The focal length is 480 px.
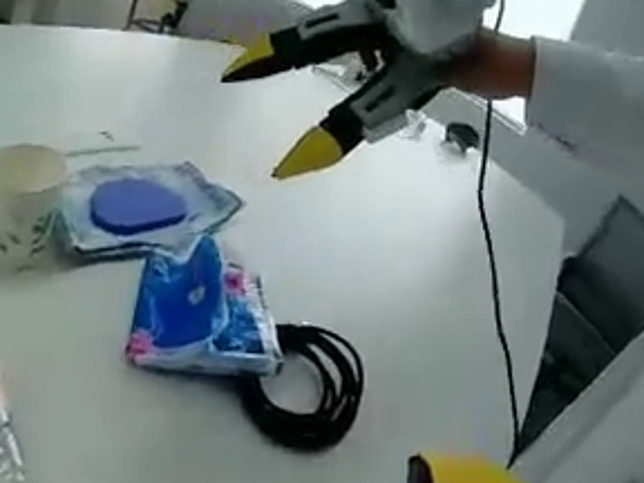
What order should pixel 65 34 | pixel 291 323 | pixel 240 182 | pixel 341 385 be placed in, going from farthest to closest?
pixel 65 34 > pixel 240 182 > pixel 291 323 > pixel 341 385

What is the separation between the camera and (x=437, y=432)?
15.77 inches

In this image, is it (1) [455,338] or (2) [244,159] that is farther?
(2) [244,159]

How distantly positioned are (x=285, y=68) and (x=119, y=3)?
356.7 cm

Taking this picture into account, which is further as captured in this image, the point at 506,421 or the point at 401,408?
the point at 506,421

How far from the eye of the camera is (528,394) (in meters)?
0.536

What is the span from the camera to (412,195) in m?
0.903

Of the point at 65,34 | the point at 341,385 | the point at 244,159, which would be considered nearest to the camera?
the point at 341,385

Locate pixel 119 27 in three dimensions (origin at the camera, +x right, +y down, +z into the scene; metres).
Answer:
(-1.505, -1.736, 3.231)

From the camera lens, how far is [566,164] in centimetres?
210.0

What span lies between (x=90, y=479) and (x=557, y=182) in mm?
2371

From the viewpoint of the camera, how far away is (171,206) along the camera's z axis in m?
0.466

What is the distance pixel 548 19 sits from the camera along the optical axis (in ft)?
6.585

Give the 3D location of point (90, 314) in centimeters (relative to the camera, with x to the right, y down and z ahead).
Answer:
(-17.0, 5.5, 31.8)

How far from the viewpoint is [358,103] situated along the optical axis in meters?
0.310

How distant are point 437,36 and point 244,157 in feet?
1.482

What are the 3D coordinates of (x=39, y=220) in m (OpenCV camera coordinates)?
(-0.203, -0.017, 0.298)

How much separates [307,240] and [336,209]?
12.9cm

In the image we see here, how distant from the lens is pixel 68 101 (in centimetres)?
58.9

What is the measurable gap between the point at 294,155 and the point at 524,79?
0.190 m

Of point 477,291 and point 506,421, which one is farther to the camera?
point 477,291

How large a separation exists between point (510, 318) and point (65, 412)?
62.6cm

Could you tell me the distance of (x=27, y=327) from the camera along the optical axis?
10.90 inches
